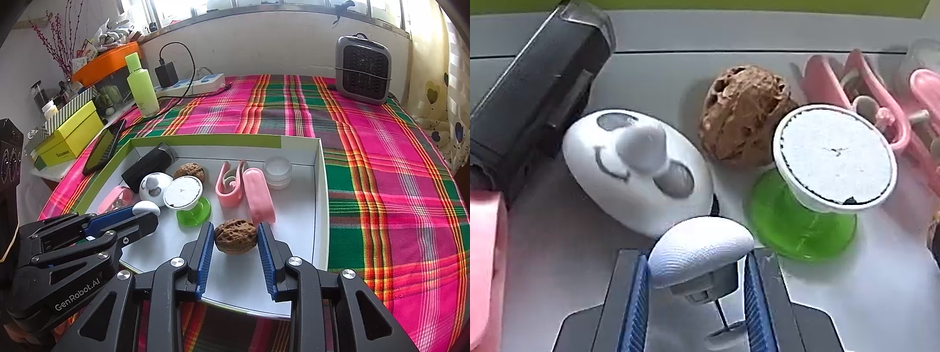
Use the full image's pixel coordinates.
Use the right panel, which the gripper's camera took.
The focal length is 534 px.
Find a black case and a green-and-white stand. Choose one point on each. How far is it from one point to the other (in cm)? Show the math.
Black case: pixel (535, 106), depth ≈ 13.7 cm
Green-and-white stand: pixel (825, 174), depth ≈ 12.7 cm
Offset in the image plane ≈ 7.6 cm
Depth offset = 13.7 - 12.7 = 1.0 cm
Straight-line distance = sqrt(offset in the image plane^2 + depth offset^2) = sqrt(7.6^2 + 1.0^2) = 7.7 cm
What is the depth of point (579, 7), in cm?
16.1
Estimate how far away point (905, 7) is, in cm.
19.2
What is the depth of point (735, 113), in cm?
15.0
